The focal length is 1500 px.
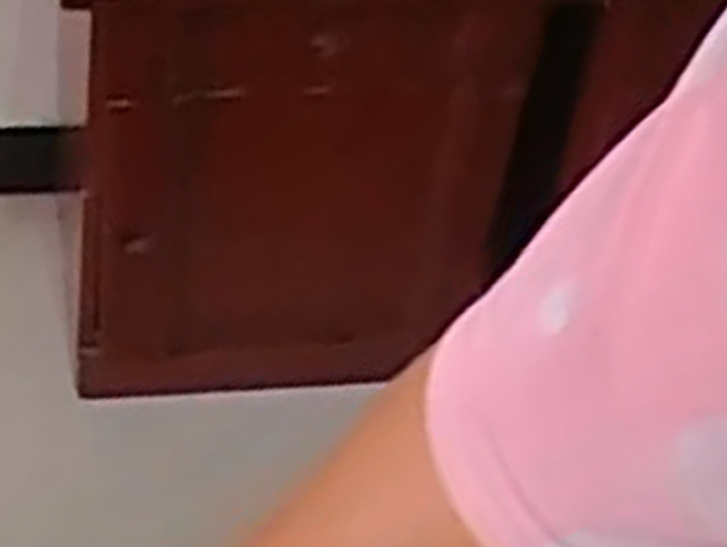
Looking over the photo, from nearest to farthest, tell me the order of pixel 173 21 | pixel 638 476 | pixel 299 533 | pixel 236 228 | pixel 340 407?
pixel 638 476
pixel 299 533
pixel 173 21
pixel 236 228
pixel 340 407

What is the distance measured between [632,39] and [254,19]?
292 millimetres

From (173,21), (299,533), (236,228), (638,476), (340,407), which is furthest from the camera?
(340,407)

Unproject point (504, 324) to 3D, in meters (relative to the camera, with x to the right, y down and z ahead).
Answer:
(0.035, 0.012, 0.382)

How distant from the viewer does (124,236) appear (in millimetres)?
1319

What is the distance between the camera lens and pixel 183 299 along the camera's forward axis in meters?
1.38

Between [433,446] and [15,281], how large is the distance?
1150mm

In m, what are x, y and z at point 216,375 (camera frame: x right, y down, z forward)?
(-0.142, 0.098, 1.455)

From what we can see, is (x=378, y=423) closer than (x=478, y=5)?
Yes

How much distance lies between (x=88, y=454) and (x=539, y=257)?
1114mm

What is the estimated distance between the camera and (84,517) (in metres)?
1.43

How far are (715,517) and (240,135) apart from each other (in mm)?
948

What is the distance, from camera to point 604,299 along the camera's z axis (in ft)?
1.16

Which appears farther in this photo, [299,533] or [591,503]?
[299,533]

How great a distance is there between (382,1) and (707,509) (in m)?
0.91

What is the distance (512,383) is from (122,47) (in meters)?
0.85

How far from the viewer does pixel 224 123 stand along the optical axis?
49.30 inches

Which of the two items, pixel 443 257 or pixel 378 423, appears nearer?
pixel 378 423

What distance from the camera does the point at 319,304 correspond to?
1.38 metres

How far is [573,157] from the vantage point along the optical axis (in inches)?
47.06

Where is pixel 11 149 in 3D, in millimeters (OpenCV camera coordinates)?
(-378, -132, 1584)

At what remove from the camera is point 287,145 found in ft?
4.08

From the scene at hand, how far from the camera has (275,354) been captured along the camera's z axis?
1437mm
